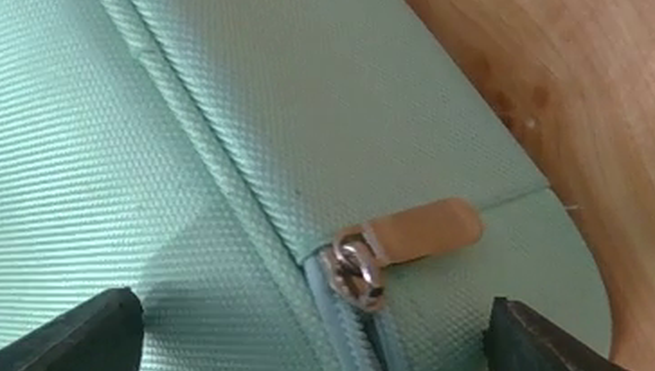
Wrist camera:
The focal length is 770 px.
How far is the surface at x=384, y=60 from the surface at x=229, y=116 (millimeters)?
46
How far is the surface at x=40, y=157 from the surface at x=144, y=168 (millimeters)?
35
How far is the surface at x=134, y=343 from the surface at x=434, y=197 (millimeters)?
63
